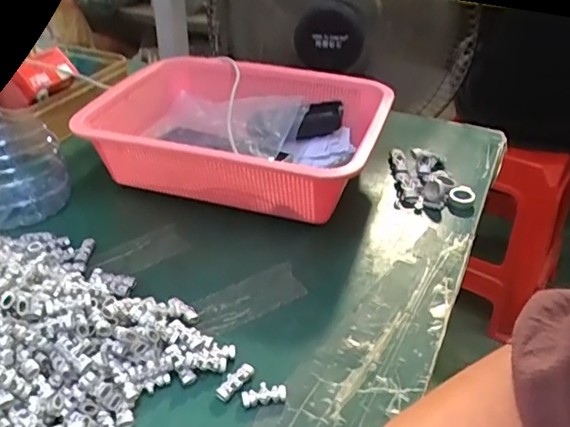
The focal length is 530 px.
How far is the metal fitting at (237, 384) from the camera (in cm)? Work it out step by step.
Opposite edges: (217, 397), (251, 365)
Real size ≈ 3.2 cm
Size in pixels = √((251 − 217)² + (397 − 365)²) = 47 px
Depth = focal length × real size ÷ size in pixels = 530 × 3.2 ÷ 47 = 36.1 cm
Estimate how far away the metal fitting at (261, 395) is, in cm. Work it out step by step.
Opposite edges: (241, 397), (286, 390)
Real size ≈ 3.1 cm
Size in pixels = √((286 − 241)² + (397 − 390)²) = 46 px
Depth = focal length × real size ÷ size in pixels = 530 × 3.1 ÷ 46 = 35.7 cm
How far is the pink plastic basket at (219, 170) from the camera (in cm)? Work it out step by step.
Opposite edges: (79, 110), (364, 166)
Real size ≈ 31.9 cm
Size in pixels = √((364 − 79)² + (166 − 110)²) = 290 px
Depth = focal length × real size ÷ size in pixels = 530 × 31.9 ÷ 290 = 58.3 cm
